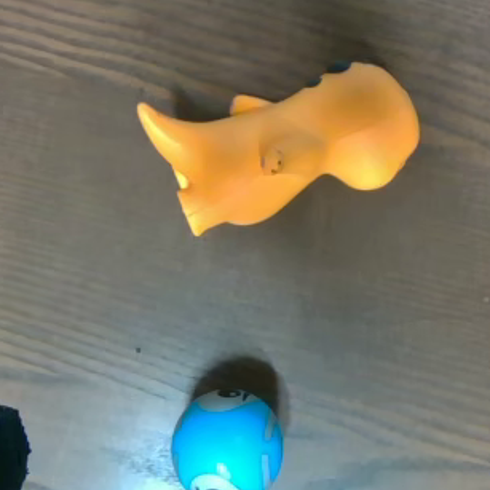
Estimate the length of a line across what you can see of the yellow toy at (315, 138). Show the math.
Physical span ≈ 13.2 cm
Endpoints: (172, 169), (418, 117)
Span in the image = √((418 − 172)² + (169 − 117)²) = 251 px
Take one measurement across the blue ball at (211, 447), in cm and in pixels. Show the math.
Physical span ≈ 5.5 cm
Endpoints: (173, 447), (281, 447)
Span in the image = 281 − 173 = 108 px
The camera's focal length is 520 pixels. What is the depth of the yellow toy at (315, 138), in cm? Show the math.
Distance = focal length × physical span / span in the image = 520 × 13.2 / 251 = 27.3 cm
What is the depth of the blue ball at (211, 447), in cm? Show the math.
Distance = focal length × physical span / span in the image = 520 × 5.5 / 108 = 26.5 cm
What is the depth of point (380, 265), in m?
0.319
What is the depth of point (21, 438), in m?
0.096
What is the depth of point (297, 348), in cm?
31.4
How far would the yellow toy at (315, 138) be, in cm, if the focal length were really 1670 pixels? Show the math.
Distance = focal length × physical span / span in the image = 1670 × 13.2 / 251 = 87.8 cm
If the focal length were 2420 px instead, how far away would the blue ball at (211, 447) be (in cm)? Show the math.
Distance = focal length × physical span / span in the image = 2420 × 5.5 / 108 = 123.2 cm
